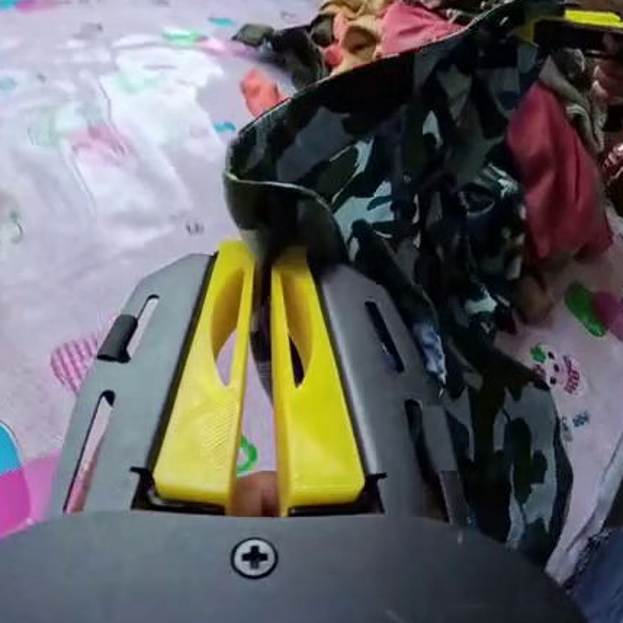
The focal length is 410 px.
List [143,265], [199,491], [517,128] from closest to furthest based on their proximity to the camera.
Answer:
[199,491], [143,265], [517,128]

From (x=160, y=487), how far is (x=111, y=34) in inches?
47.77

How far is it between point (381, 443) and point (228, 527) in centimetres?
3.2

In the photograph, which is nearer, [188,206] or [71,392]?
[71,392]

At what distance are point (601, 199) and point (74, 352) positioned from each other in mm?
966

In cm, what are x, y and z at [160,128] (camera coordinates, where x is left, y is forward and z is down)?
(28.8, 69.6, -35.2)

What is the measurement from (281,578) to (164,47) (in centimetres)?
116.0

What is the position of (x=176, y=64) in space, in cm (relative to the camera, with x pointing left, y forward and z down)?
(32.1, 84.2, -60.6)

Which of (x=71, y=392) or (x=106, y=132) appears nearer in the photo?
(x=71, y=392)

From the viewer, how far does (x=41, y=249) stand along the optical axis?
1.610 ft

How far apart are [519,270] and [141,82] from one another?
88.9cm

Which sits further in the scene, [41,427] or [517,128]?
[517,128]

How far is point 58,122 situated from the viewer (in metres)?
0.616

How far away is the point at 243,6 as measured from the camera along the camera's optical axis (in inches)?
46.55

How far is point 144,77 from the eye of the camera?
0.775 meters

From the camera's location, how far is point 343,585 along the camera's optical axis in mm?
51

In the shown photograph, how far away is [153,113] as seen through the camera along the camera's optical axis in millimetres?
711

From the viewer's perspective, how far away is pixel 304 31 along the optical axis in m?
0.897

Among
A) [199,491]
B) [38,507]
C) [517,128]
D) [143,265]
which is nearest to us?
[199,491]

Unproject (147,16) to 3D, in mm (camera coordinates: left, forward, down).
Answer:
(478, 954, -892)

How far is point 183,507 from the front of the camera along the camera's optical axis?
0.065 m

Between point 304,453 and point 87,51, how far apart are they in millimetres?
1110

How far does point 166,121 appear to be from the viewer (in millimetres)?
711
